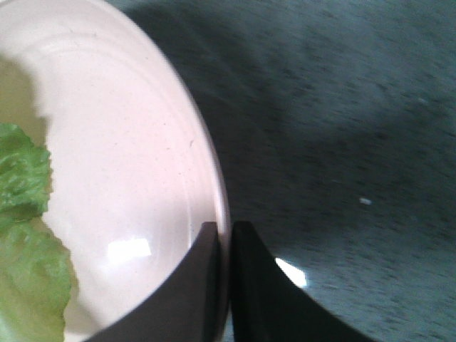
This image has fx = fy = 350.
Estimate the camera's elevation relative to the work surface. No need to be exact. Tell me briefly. The camera is 8 inches above the work surface.
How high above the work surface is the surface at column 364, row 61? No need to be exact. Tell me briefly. Measured up from the work surface, the surface at column 364, row 61 is at 0 inches.
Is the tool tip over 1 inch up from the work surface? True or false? True
